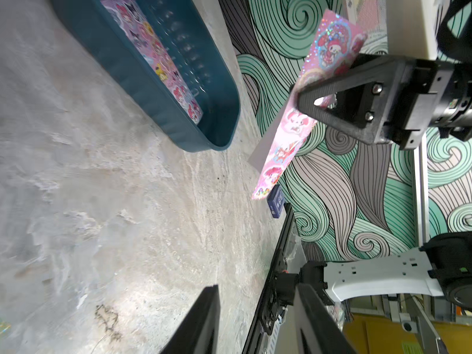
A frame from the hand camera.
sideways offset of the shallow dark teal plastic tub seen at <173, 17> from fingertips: left: 0.125 meters
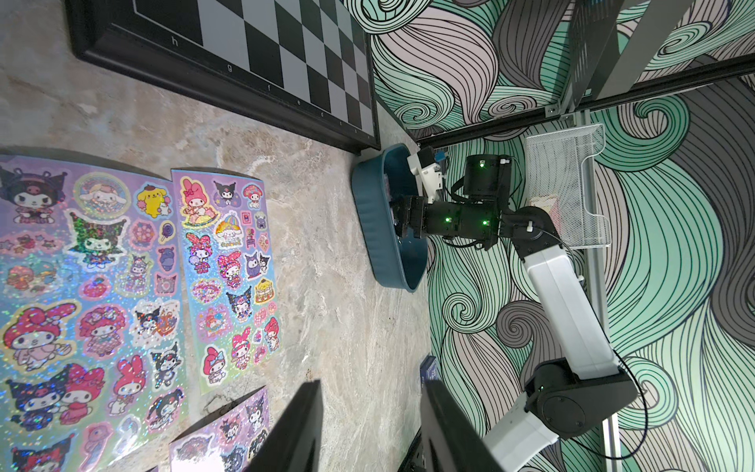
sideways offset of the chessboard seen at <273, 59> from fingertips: left: 0.095 meters
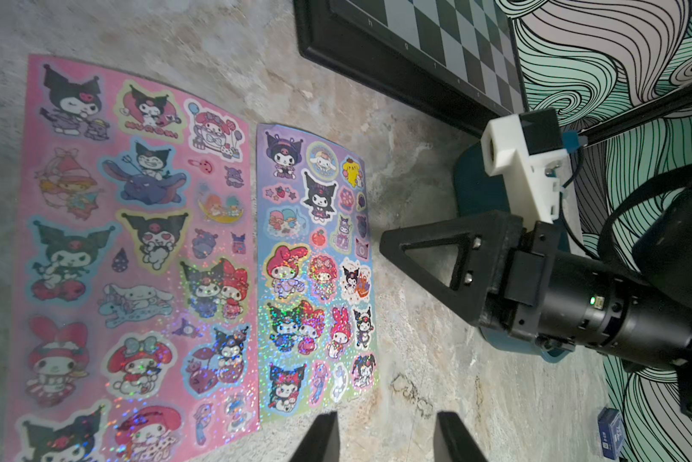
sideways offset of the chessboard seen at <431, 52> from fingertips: right: 0.041 meters
